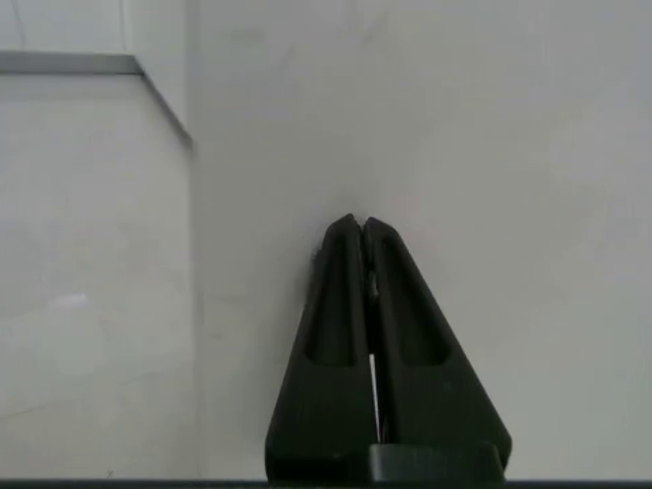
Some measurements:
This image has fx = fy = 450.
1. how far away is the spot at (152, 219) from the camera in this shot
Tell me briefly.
1.098 m.
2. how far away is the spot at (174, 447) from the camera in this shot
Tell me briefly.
0.722 m.
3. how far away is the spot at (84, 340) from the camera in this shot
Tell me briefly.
0.810 m.
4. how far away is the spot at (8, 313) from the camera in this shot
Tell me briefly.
0.796 m.
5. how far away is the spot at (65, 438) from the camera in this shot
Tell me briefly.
0.683 m.
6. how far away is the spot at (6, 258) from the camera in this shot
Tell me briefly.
0.878 m.
